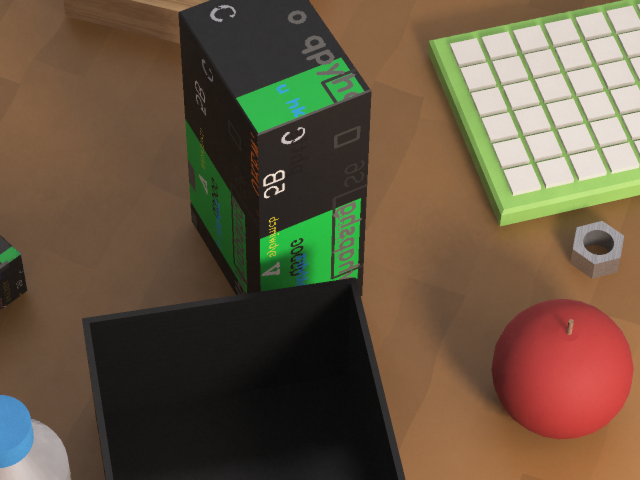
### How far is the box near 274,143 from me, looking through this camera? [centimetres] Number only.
100.3

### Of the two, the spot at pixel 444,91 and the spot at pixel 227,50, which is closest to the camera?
spot at pixel 227,50

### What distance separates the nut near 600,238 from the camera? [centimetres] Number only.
116.2

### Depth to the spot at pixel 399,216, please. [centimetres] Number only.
117.7

